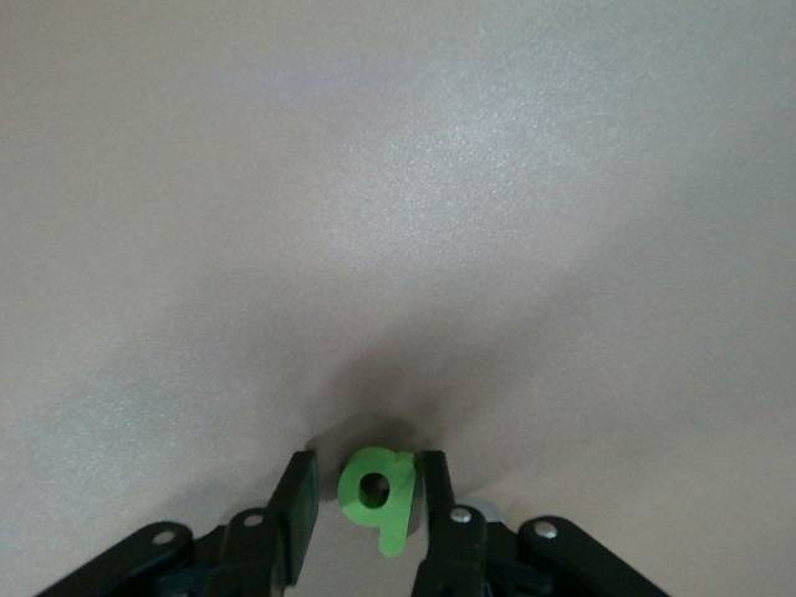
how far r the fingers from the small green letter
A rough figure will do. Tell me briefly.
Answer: Roughly 5 millimeters.
